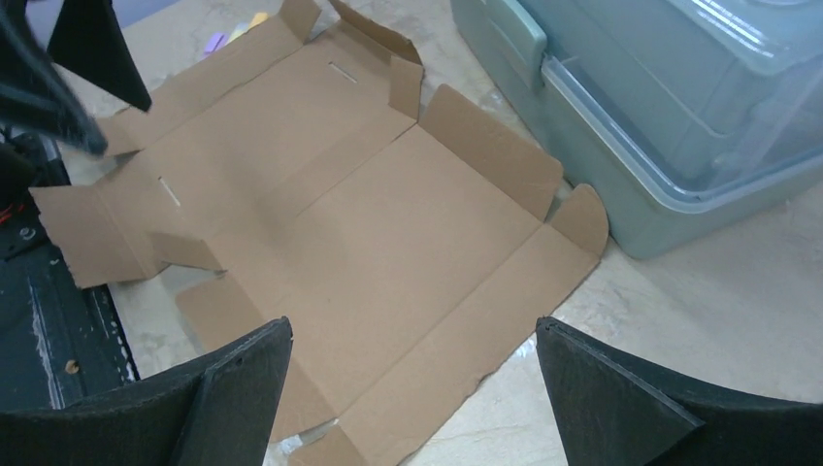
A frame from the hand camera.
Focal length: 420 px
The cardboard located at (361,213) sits 29.5 cm from the gripper's fingertips.
